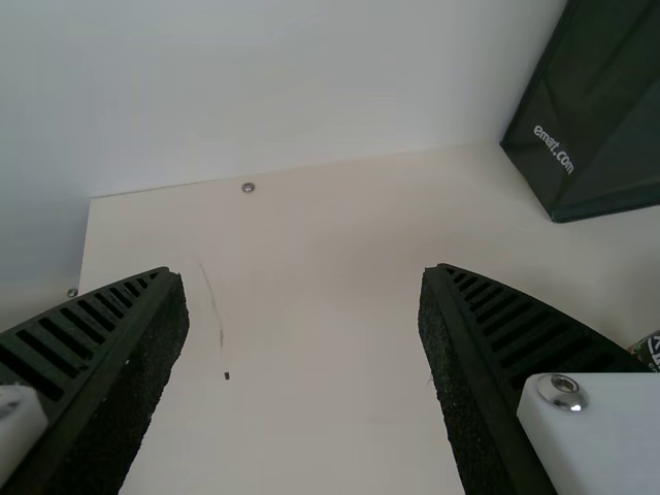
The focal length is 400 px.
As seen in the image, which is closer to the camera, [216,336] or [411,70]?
[216,336]

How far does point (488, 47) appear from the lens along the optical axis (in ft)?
1.280

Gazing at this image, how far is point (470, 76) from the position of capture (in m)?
0.414

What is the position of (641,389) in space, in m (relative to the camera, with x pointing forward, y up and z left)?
(0.065, -0.024, -0.051)

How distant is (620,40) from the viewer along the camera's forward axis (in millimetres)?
323

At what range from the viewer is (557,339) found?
82 millimetres

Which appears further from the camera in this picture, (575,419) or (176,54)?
(176,54)

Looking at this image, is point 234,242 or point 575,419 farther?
point 234,242

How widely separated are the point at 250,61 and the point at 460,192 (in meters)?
0.260

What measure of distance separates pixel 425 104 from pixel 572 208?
0.630 feet

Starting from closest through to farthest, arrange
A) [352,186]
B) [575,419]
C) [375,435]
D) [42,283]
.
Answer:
[575,419] → [375,435] → [352,186] → [42,283]

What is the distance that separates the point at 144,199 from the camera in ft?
1.417

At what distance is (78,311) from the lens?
9.2cm

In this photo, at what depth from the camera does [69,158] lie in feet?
1.260

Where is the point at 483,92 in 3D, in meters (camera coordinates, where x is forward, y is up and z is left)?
(0.434, 0.161, -0.166)

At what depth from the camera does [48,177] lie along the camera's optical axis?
0.397 metres

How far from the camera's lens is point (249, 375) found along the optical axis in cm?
33.2

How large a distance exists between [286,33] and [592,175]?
1.045ft

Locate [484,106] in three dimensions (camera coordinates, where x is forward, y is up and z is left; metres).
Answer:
(0.451, 0.151, -0.174)

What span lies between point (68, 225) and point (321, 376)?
340 mm

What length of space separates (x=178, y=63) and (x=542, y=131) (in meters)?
0.373

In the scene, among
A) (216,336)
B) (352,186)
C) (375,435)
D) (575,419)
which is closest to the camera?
(575,419)
